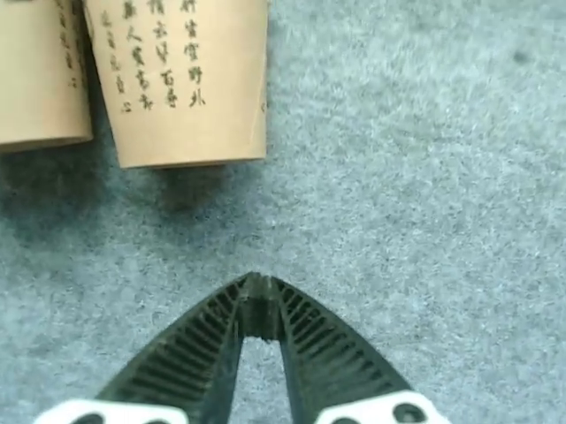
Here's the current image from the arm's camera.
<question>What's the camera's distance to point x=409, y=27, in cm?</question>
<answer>18.7 cm</answer>
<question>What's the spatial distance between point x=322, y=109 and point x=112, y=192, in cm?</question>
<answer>9.8 cm</answer>
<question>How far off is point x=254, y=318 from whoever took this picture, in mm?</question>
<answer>118 mm</answer>
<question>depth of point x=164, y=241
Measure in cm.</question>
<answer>17.1 cm</answer>
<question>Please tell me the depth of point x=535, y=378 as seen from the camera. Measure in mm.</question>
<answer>191 mm</answer>
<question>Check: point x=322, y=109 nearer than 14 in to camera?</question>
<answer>yes</answer>
